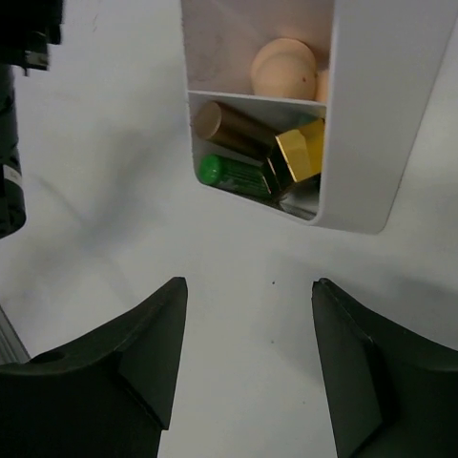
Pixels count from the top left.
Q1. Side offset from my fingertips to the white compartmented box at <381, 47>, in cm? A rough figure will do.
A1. right: 6 cm

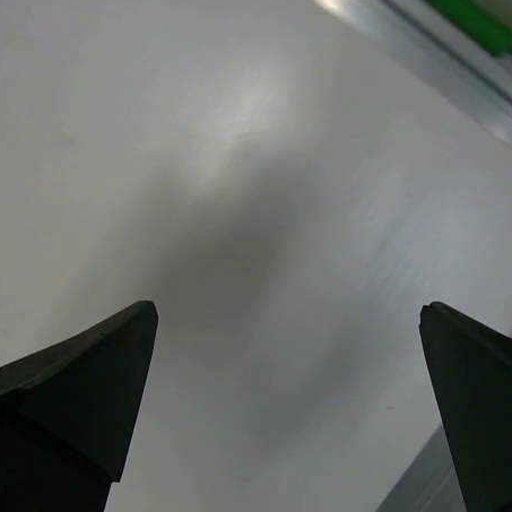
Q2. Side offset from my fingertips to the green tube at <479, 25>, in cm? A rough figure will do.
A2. right: 11 cm

